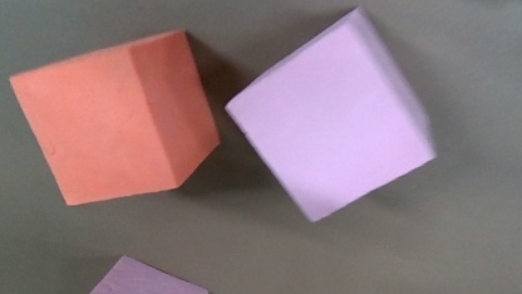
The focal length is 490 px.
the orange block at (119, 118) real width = 7.9 centimetres.
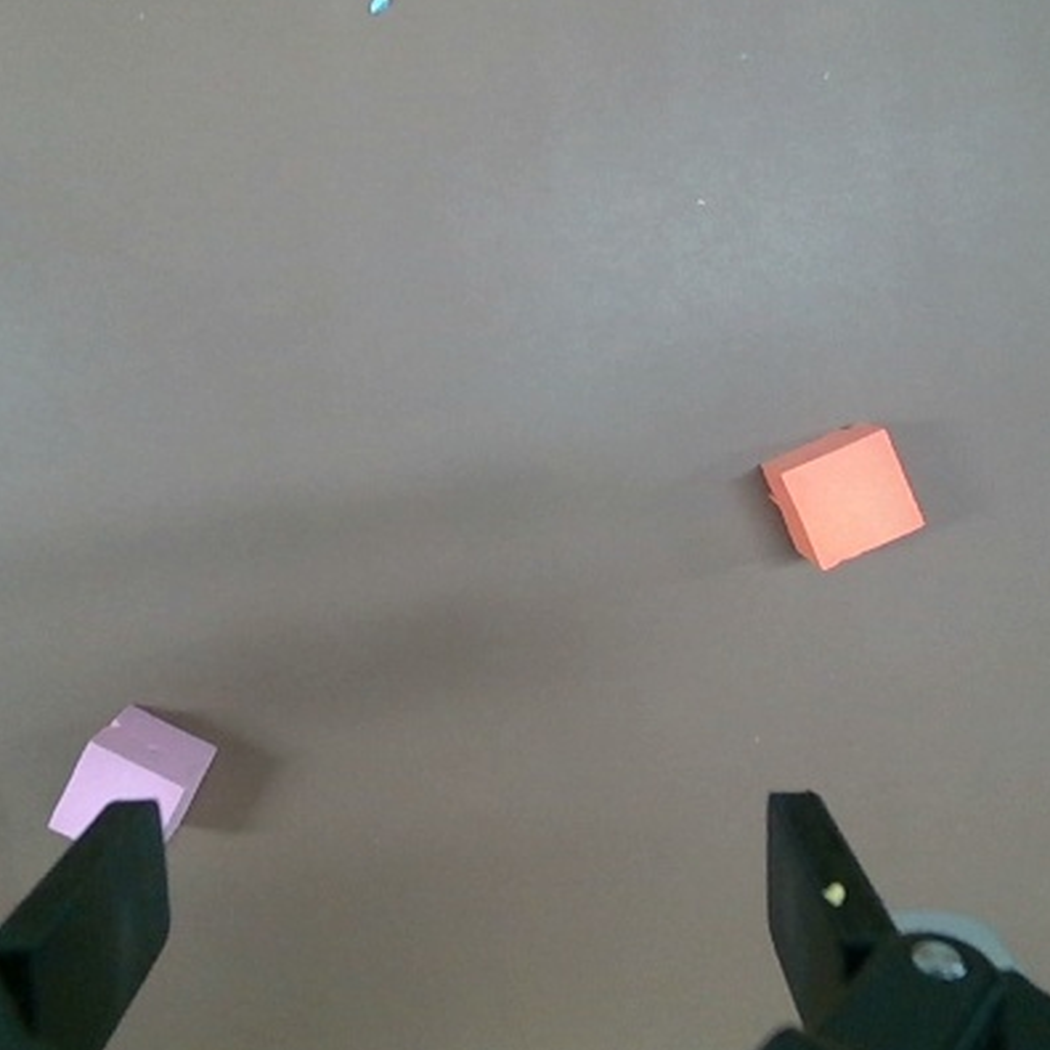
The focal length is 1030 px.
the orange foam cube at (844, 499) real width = 7.0 centimetres.
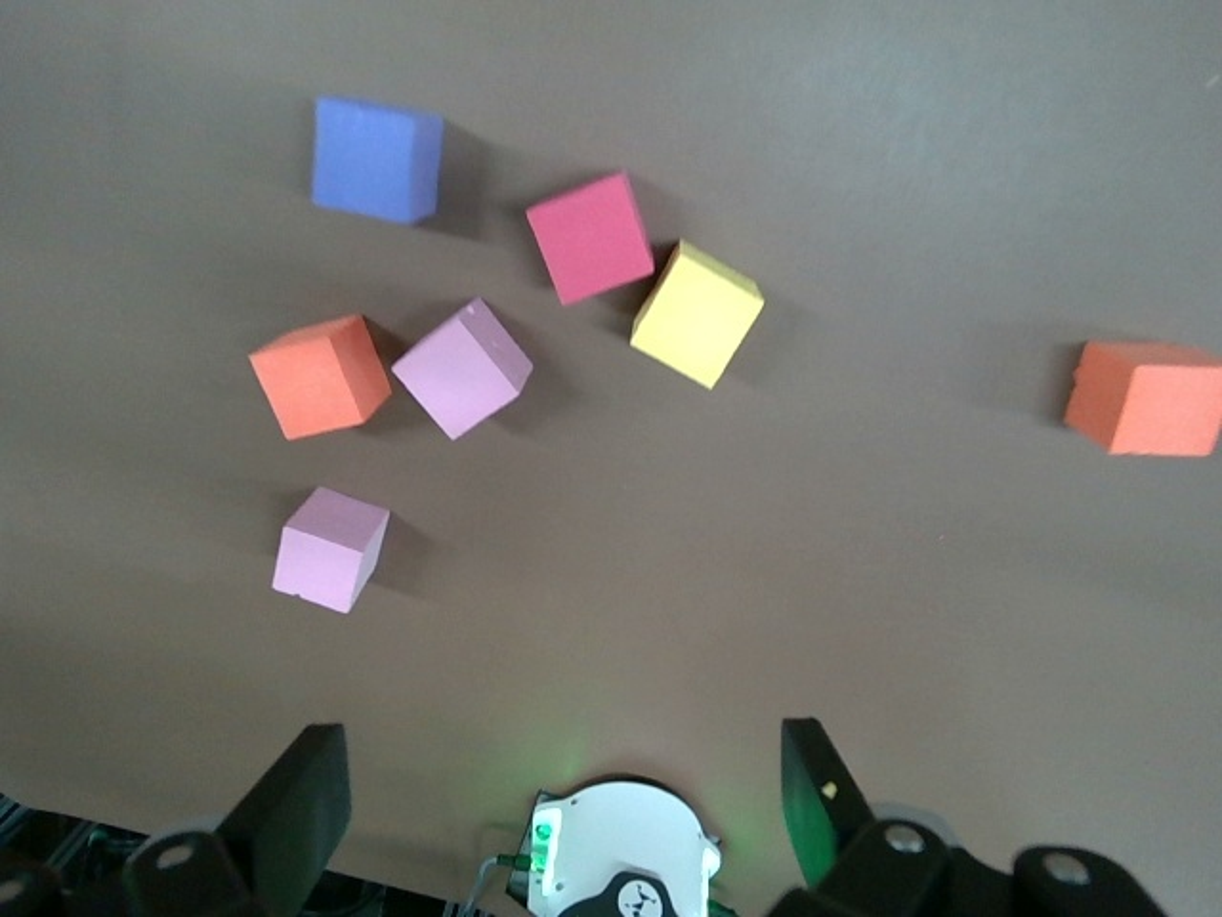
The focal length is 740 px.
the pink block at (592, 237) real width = 6.2 centimetres.
